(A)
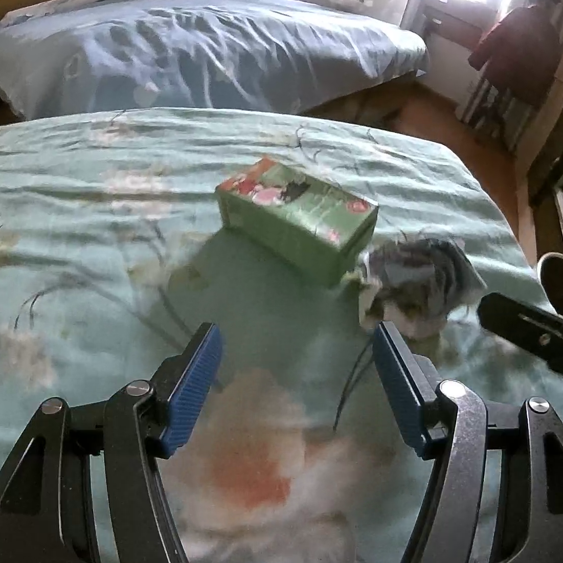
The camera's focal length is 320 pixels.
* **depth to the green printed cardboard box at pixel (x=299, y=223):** 16 centimeters
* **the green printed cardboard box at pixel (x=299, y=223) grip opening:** 5 centimeters
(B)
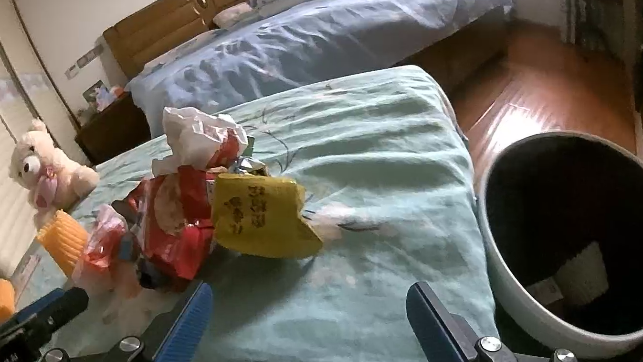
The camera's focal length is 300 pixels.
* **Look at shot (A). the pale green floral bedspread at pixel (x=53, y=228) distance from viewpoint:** 17 centimeters
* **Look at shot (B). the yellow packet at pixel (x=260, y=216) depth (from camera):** 17 centimeters
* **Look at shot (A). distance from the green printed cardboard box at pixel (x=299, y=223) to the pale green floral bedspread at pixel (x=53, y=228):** 17 centimeters
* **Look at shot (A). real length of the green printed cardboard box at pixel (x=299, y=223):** 9 centimeters
